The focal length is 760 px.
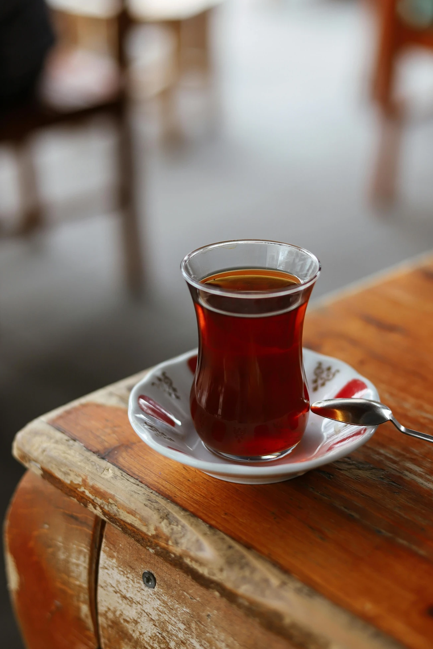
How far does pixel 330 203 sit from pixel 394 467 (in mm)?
1987

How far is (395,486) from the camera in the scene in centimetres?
43

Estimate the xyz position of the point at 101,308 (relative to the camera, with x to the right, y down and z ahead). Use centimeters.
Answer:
(-27, -4, 179)

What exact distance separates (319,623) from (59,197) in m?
2.27

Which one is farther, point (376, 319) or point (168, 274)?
point (168, 274)

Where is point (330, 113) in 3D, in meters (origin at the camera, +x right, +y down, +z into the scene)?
(0.48, -0.90, 3.24)

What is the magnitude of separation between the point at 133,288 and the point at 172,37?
1384 millimetres

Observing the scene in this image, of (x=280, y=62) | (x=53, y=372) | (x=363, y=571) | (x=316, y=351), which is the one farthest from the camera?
(x=280, y=62)

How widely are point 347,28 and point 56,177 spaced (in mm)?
2886

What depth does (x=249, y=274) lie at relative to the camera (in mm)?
447

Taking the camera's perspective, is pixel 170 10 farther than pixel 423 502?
Yes

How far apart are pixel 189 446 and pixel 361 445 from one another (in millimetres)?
100

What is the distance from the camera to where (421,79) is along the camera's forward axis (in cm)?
374

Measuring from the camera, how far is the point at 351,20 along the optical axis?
4.98m

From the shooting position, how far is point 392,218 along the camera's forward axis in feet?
7.38

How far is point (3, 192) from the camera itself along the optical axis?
2.53 metres

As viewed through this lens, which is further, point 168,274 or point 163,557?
point 168,274

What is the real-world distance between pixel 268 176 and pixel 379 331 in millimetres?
2022

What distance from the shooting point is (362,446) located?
47 centimetres

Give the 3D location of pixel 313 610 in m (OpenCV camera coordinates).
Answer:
(0.05, 0.13, 0.35)

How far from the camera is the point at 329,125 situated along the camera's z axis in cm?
309

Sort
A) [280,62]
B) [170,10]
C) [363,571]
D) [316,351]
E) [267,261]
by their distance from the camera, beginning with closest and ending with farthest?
[363,571]
[267,261]
[316,351]
[170,10]
[280,62]

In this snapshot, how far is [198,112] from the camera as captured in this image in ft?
10.3
